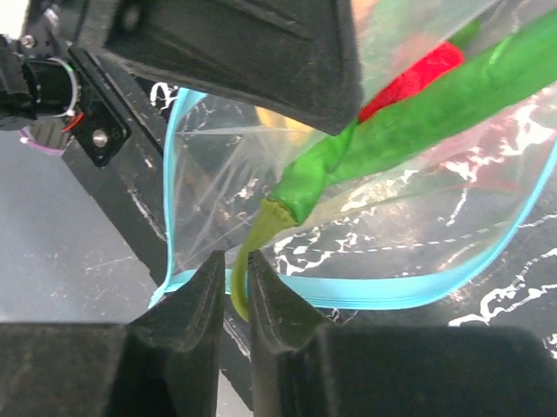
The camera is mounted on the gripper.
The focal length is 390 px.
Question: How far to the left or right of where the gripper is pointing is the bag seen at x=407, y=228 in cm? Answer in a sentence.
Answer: Laterally, the bag seen at x=407, y=228 lies away from the gripper tips by 14.5 centimetres to the right.

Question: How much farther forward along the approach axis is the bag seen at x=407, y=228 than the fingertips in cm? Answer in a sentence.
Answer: Along the tool axis, the bag seen at x=407, y=228 sits beyond the tool tip by 11.4 centimetres.

